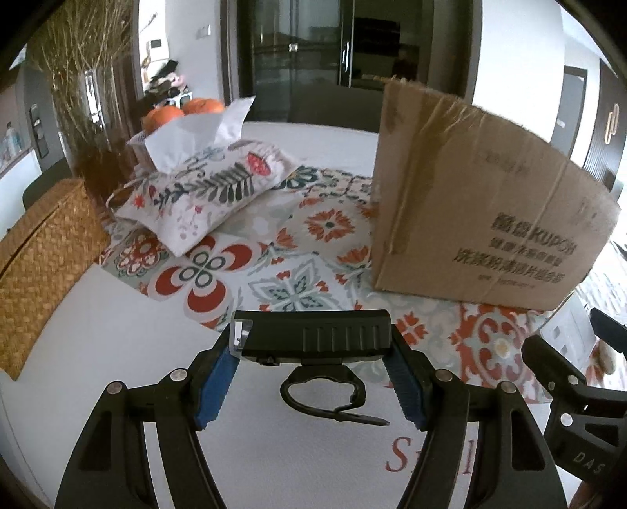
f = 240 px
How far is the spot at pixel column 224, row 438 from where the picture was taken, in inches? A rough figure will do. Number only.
4

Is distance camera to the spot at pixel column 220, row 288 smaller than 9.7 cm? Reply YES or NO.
NO

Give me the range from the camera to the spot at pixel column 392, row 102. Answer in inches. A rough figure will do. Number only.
6

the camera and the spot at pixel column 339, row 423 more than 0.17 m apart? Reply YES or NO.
NO

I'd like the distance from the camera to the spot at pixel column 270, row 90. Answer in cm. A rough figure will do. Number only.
131

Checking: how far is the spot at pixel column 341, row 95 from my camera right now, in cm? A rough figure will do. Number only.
56

